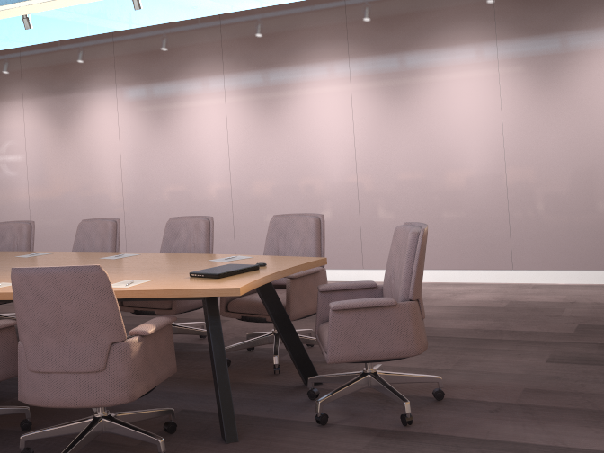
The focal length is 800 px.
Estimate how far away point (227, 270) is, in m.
4.33
